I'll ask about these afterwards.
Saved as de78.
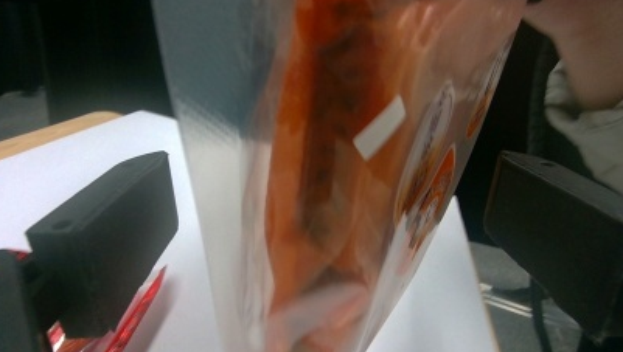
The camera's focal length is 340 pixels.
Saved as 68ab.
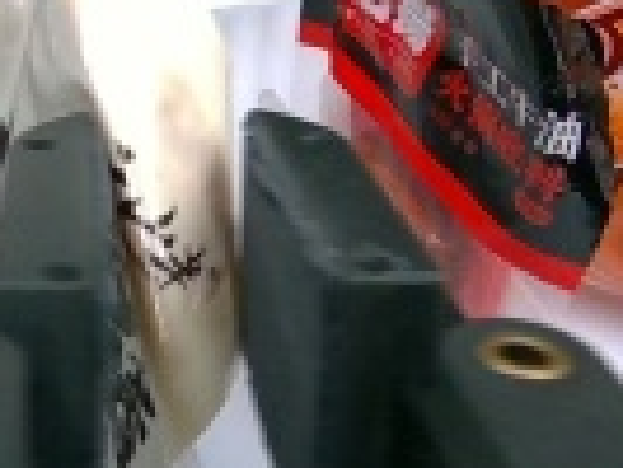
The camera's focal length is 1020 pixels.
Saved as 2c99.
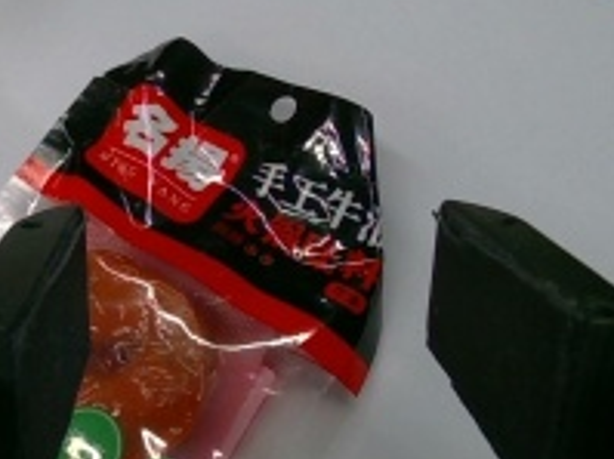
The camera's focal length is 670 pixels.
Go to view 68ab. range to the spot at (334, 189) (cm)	9.2
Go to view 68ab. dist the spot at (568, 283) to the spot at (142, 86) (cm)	17.2
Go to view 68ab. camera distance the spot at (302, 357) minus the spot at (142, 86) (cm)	-2.9
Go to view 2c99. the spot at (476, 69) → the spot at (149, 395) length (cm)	15.1
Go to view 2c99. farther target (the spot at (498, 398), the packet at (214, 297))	packet at (214, 297)
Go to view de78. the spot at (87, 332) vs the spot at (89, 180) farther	spot at (89, 180)
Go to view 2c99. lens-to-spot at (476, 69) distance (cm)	23.1
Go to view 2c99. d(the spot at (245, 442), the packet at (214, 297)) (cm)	3.6
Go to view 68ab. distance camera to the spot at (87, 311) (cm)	7.4
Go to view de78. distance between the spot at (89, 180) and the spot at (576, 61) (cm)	44.3
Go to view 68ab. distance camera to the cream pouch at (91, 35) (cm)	11.7
